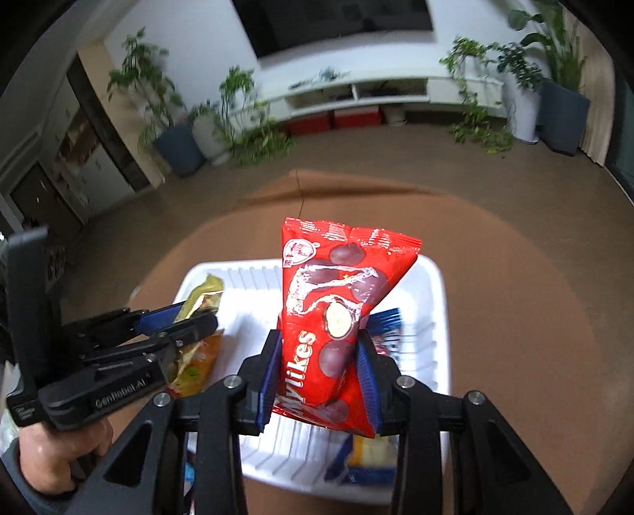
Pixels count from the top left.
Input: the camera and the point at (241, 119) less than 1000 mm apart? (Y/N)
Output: N.
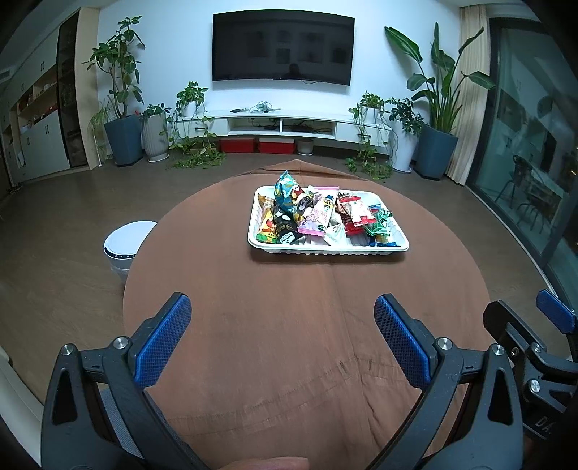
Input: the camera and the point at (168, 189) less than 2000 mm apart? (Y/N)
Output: Y.
